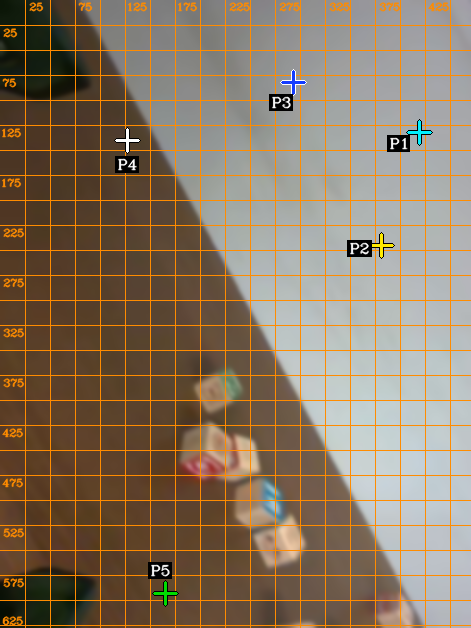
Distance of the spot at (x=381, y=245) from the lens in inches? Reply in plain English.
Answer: The z-distance from the camera to the spot at (x=381, y=245) is 22.3 inches.
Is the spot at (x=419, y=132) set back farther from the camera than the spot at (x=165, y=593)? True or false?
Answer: True
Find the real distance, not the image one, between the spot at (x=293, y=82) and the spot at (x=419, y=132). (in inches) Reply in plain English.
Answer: The direct distance between the spot at (x=293, y=82) and the spot at (x=419, y=132) works out to 6.2 inches.
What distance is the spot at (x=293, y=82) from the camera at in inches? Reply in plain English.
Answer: From the lens, the spot at (x=293, y=82) is about 22.5 inches away.
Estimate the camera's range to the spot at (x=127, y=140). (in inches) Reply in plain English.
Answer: The scene depth at the spot at (x=127, y=140) is 22.9 inches.
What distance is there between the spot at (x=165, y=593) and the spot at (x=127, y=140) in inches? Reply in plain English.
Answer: As the crow flies, the spot at (x=165, y=593) to the spot at (x=127, y=140) is 19.0 inches.
